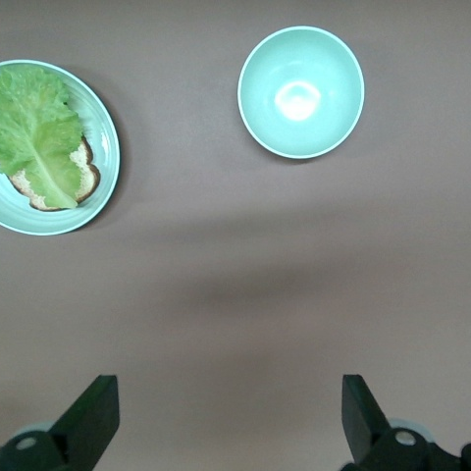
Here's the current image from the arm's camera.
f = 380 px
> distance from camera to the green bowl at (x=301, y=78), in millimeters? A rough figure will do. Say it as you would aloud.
four hundred forty millimetres
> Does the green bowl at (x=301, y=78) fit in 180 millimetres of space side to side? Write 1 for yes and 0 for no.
1
